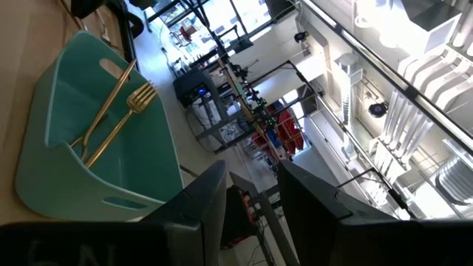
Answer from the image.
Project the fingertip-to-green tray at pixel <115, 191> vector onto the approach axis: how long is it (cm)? approximately 6 centimetres
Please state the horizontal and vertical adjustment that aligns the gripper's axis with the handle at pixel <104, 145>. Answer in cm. left: 16 centimetres, down: 5 centimetres
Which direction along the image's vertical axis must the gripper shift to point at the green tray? down
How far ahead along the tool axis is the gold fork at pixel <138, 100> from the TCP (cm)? approximately 24 centimetres
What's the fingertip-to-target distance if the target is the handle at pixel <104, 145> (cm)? approximately 23 centimetres
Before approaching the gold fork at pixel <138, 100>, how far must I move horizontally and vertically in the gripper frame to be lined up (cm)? left: 15 centimetres, down: 2 centimetres
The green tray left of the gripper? yes
